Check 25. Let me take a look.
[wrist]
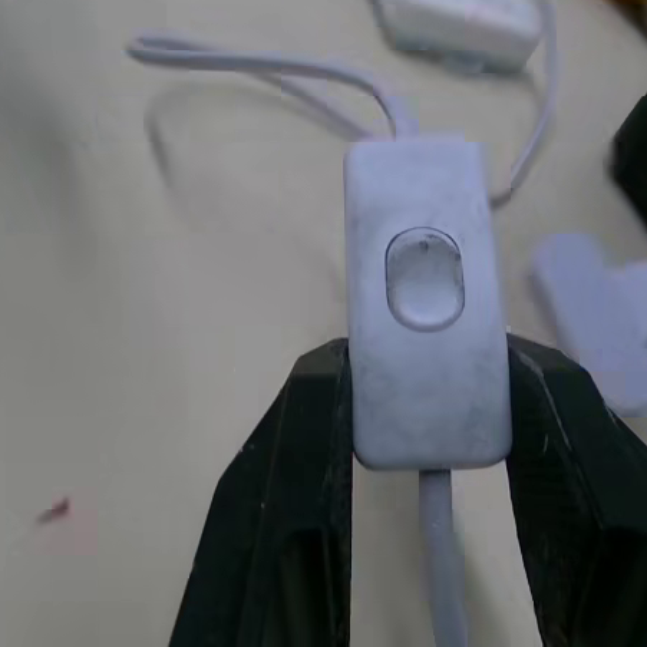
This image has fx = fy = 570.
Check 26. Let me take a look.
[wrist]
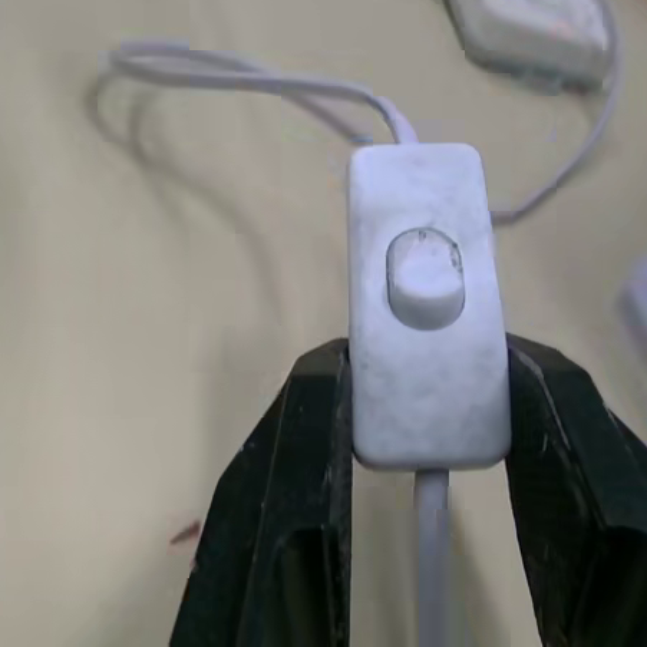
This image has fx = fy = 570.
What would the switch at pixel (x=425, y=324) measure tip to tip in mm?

16mm

